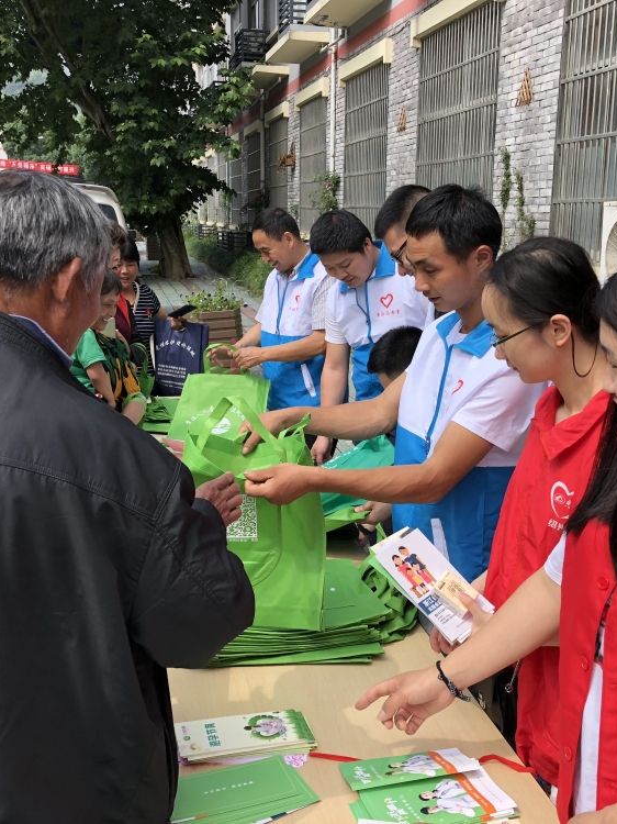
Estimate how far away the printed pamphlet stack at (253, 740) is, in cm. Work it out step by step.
Opposite edges: (178, 743), (310, 730)
Actual span ≈ 27.0 cm
Apparent span = √((310 − 178)² + (743 − 730)²) = 133 px
Focal length ≈ 790 px
Depth = focal length × actual span ÷ apparent span = 790 × 27.0 ÷ 133 = 160.4 cm
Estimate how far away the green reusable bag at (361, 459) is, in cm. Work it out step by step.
Opposite edges: (321, 495), (394, 453)
Actual span ≈ 31.4 cm
Apparent span = √((394 − 321)² + (495 − 453)²) = 84 px
Depth = focal length × actual span ÷ apparent span = 790 × 31.4 ÷ 84 = 295.3 cm
